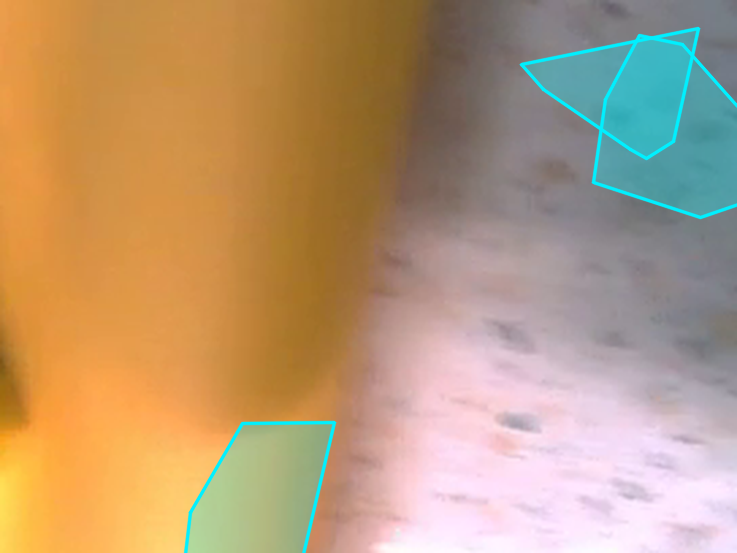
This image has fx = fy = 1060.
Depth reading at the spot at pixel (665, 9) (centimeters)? From the look of it, the spot at pixel (665, 9) is 11.2 centimetres from the camera.
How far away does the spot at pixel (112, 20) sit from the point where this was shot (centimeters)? The picture puts the spot at pixel (112, 20) at a depth of 12.9 centimetres.
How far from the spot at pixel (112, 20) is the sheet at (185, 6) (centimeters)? The direct distance between the sheet at (185, 6) and the spot at pixel (112, 20) works out to 1.5 centimetres.
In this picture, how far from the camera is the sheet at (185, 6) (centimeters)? In camera coordinates, the sheet at (185, 6) has a depth of 11.8 centimetres.
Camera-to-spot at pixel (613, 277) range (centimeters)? In camera coordinates, the spot at pixel (613, 277) has a depth of 12.0 centimetres.
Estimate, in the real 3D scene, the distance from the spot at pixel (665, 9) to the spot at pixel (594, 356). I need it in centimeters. The segment joining the spot at pixel (665, 9) and the spot at pixel (594, 356) has a length of 3.7 centimetres.
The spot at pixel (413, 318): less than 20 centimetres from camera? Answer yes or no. yes
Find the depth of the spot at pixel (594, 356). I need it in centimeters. The distance from the camera to the spot at pixel (594, 356) is 12.3 centimetres.
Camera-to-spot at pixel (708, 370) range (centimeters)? From the lens, the spot at pixel (708, 370) is about 11.9 centimetres away.
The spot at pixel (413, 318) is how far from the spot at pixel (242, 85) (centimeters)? The 3D distance between the spot at pixel (242, 85) and the spot at pixel (413, 318) comes to 3.5 centimetres.
